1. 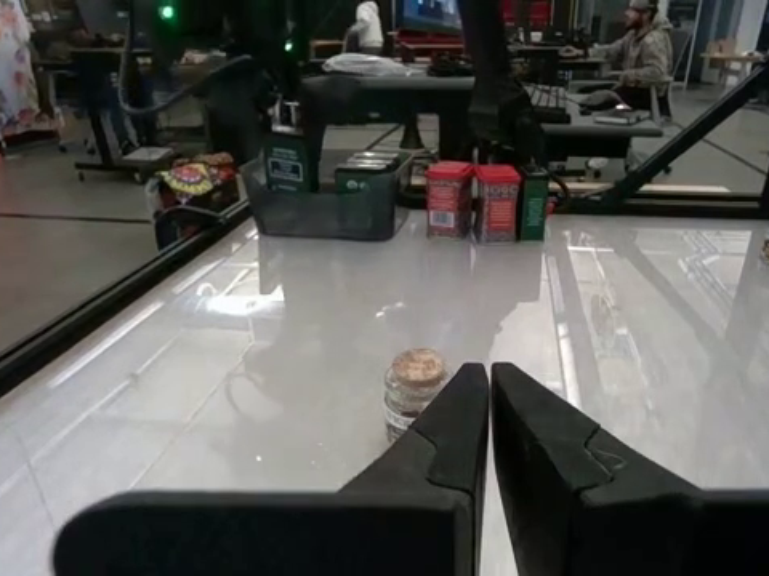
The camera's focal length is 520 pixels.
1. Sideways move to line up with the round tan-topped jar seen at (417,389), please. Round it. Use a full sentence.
In the left-right direction, the round tan-topped jar seen at (417,389) is displaced from the claw by 1 inch to the left.
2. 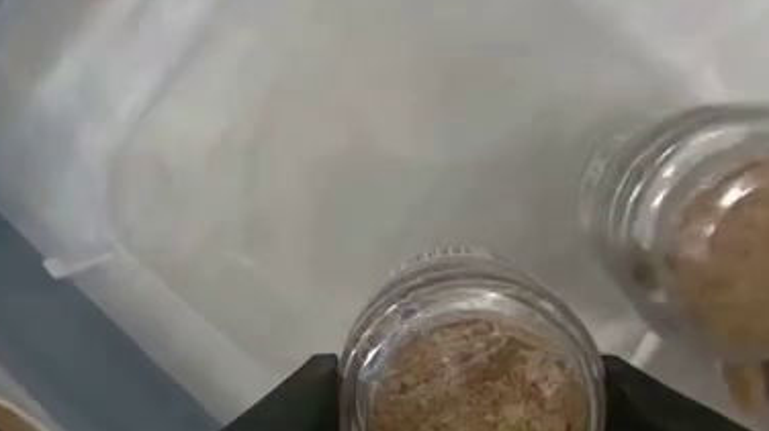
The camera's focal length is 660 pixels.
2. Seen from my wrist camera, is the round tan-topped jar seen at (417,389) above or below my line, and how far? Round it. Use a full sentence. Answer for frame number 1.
In the wrist camera image, the vertical offset of the round tan-topped jar seen at (417,389) from the gripper's pointing line is 3 inches down.
